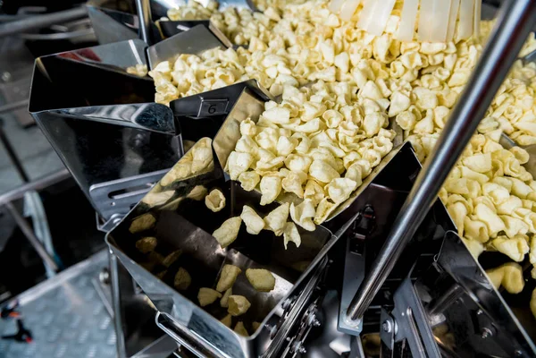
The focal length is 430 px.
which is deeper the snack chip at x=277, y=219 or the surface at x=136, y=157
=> the surface at x=136, y=157
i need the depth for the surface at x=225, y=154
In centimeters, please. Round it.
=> about 52 centimeters
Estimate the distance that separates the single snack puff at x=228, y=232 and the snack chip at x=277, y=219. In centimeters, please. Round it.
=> about 5 centimeters
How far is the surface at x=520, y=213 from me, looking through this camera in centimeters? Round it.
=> about 50 centimeters
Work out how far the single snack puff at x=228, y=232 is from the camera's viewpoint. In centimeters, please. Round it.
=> about 46 centimeters
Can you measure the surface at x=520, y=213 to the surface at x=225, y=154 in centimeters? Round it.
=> about 35 centimeters
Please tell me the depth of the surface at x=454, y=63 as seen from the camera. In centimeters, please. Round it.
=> about 65 centimeters
